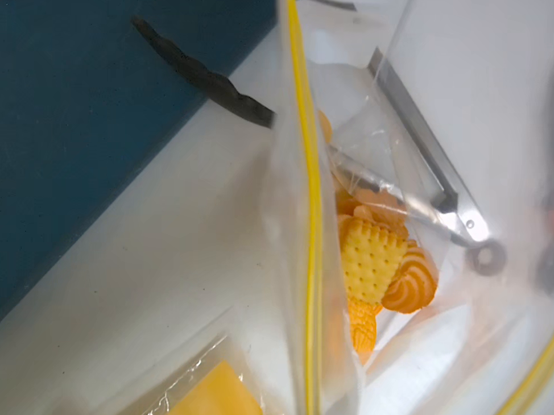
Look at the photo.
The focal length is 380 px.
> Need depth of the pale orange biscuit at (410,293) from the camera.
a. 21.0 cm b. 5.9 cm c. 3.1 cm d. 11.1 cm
a
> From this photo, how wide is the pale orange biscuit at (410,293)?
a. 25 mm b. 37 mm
a
